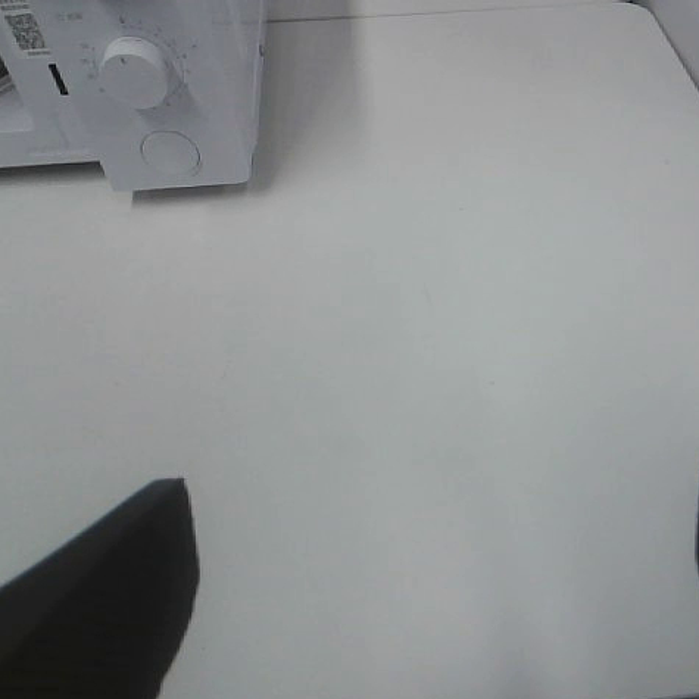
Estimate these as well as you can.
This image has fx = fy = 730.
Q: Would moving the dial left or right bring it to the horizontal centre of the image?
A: Right.
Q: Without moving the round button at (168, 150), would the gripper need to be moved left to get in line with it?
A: Yes.
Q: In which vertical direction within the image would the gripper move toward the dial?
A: Up.
